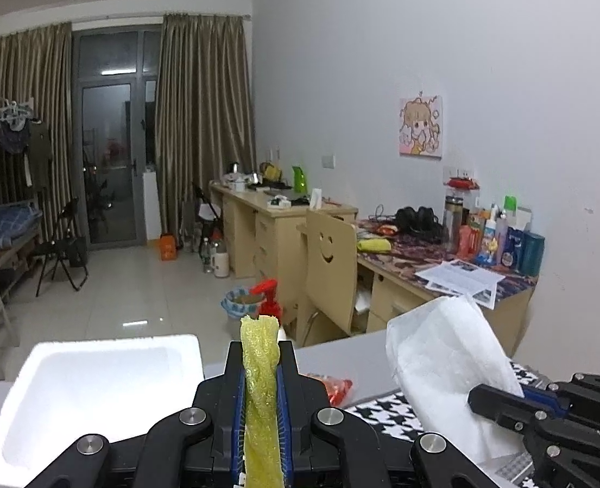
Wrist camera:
| far object pixel (97, 258) vs pixel (33, 127) | pixel (97, 258) |
| pixel (252, 165) camera distance | 12.2 feet |
| pixel (403, 388) distance to camera | 0.6 feet |
| pixel (404, 341)/pixel (212, 207) farther from lens | pixel (212, 207) |
| pixel (238, 79) depth estimate | 11.4 feet |
